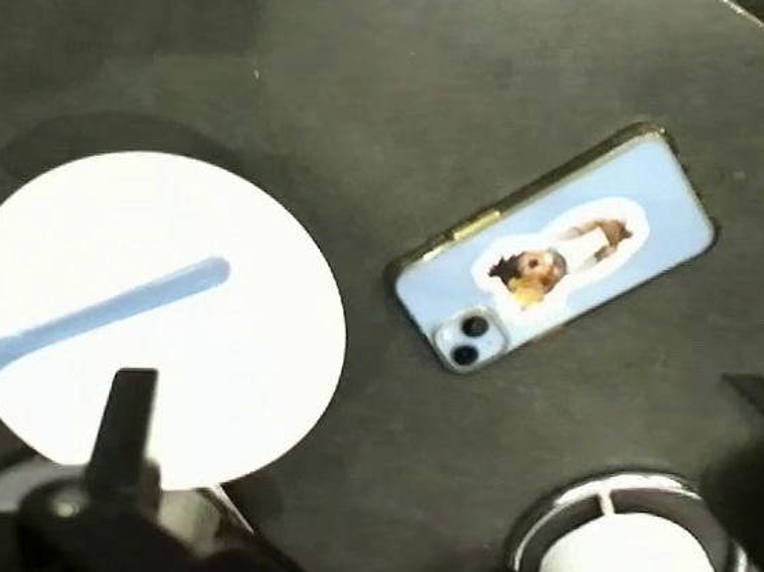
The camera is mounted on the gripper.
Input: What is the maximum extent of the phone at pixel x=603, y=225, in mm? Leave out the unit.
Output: 154
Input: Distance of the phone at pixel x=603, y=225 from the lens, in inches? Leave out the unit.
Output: 20.3
